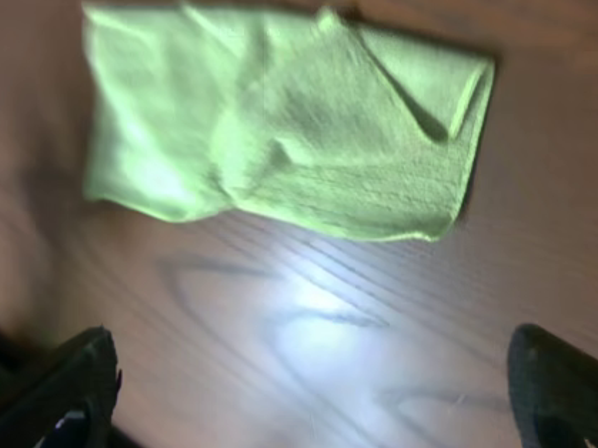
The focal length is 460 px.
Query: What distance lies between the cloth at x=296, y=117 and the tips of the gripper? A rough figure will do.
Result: around 22 centimetres
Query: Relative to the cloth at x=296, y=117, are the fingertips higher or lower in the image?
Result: lower
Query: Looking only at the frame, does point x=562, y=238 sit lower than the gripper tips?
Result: no
